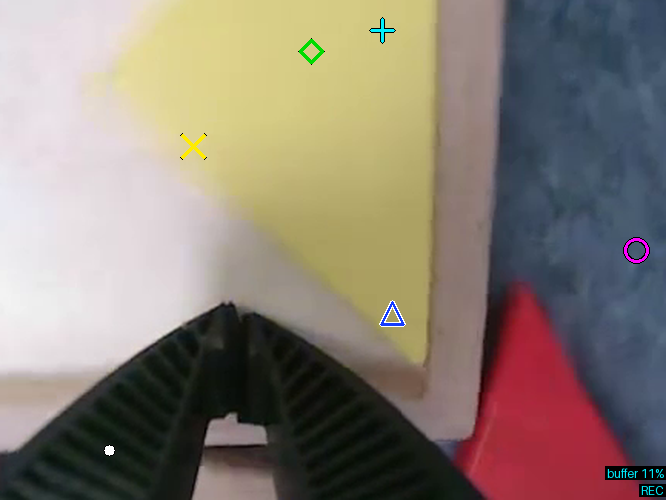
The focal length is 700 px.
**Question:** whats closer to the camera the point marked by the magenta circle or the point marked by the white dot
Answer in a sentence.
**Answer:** Checking the point marked by the magenta circle against the point marked by the white dot, the one with less depth is the point marked by the white dot.

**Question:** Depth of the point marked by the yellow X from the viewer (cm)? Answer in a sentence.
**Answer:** The point marked by the yellow X is at a depth of 10.8 cm.

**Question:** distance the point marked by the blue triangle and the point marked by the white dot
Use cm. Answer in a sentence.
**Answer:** The point marked by the blue triangle and the point marked by the white dot sit about 5.2 cm from each other.

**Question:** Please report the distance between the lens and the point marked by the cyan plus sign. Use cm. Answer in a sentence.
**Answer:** The point marked by the cyan plus sign is at a depth of 10.1 cm.

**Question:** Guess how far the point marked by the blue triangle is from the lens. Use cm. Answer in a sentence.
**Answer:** The point marked by the blue triangle is at a depth of 12.1 cm.

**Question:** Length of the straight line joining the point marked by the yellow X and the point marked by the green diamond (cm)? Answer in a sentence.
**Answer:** The actual distance between the point marked by the yellow X and the point marked by the green diamond is close to 2.4 cm.

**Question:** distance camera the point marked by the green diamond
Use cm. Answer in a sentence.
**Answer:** The scene depth at the point marked by the green diamond is 10.3 cm.

